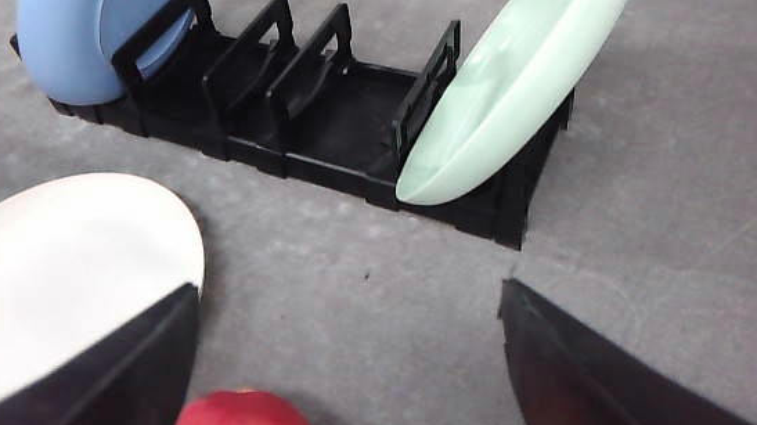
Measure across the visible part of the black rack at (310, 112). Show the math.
True span: about 12.8 cm
Edge pixels: (290, 177), (341, 4)
Span in pixels = sqrt((341 - 290)^2 + (177 - 4)^2) = 180 px
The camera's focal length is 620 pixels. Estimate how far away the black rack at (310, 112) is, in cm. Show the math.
Distance = focal length * true span / span in pixels = 620 * 12.8 / 180 = 44.1 cm
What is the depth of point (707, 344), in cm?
32.1
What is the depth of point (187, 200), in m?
0.449
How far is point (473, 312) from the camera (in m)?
0.354
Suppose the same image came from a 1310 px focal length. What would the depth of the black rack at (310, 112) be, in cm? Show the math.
Distance = focal length * true span / span in pixels = 1310 * 12.8 / 180 = 93.2 cm
